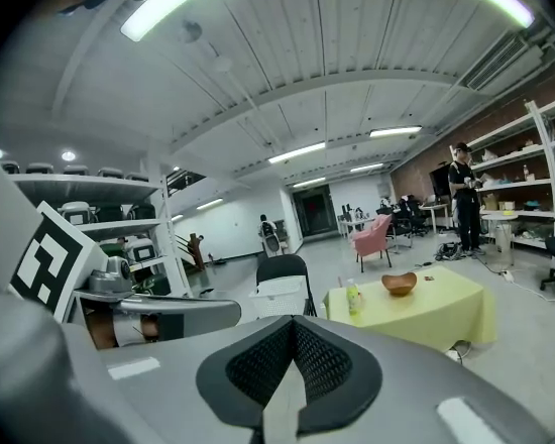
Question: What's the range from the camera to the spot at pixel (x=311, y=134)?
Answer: roughly 3101 mm

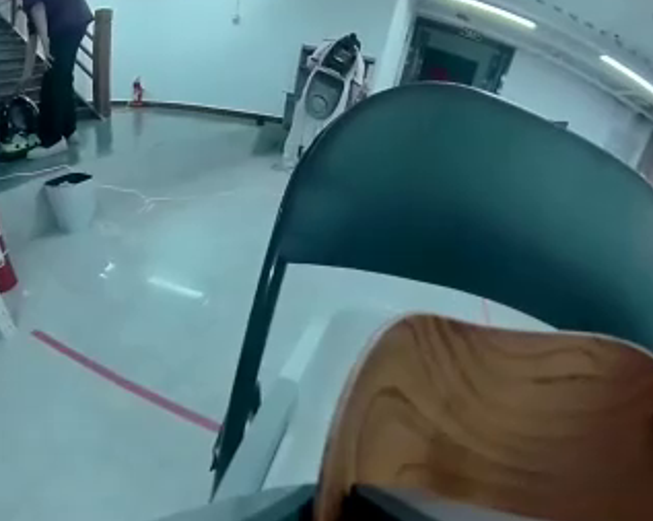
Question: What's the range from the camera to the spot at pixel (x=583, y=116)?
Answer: roughly 4604 mm

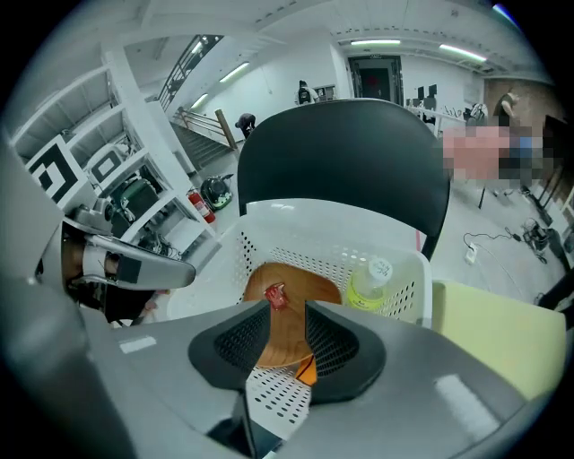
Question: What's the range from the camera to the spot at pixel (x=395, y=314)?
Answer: roughly 150 mm

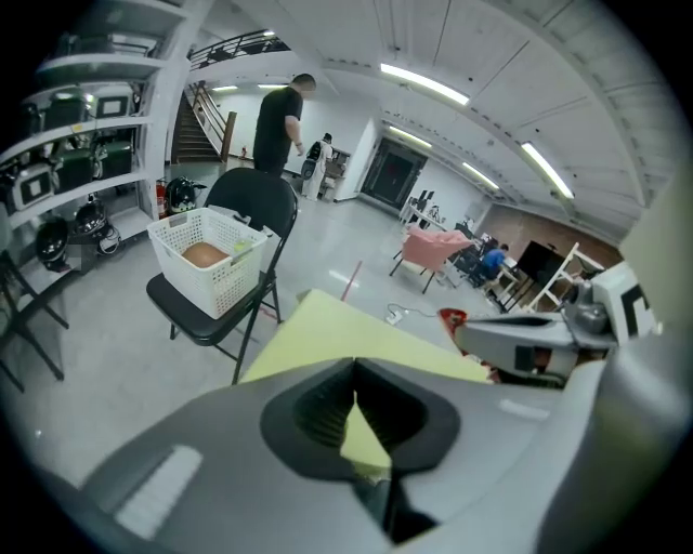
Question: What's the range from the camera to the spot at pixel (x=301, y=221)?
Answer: roughly 2282 mm

